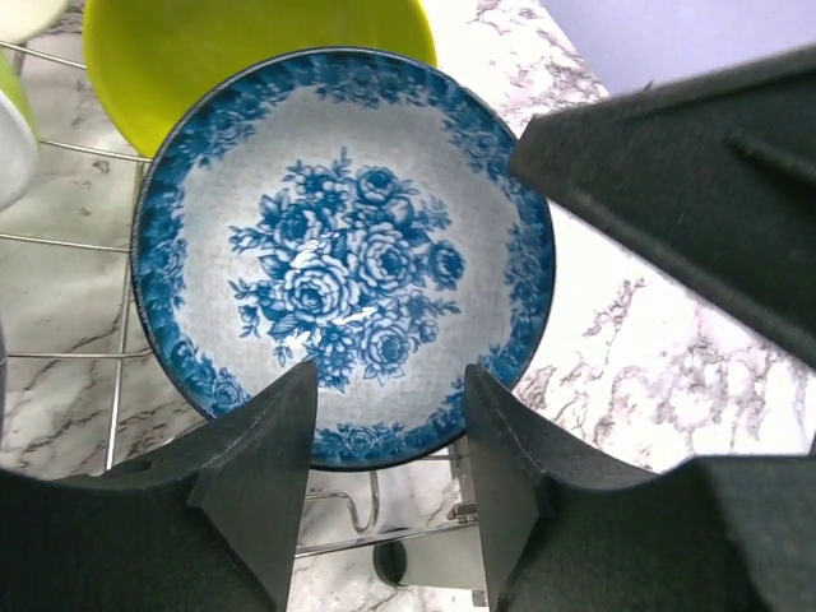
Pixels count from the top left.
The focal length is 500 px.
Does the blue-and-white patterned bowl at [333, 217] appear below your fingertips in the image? no
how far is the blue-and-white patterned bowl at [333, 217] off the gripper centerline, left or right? left: 0.018 m
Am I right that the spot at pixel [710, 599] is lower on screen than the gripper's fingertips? yes
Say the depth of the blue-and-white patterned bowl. 0.157 m
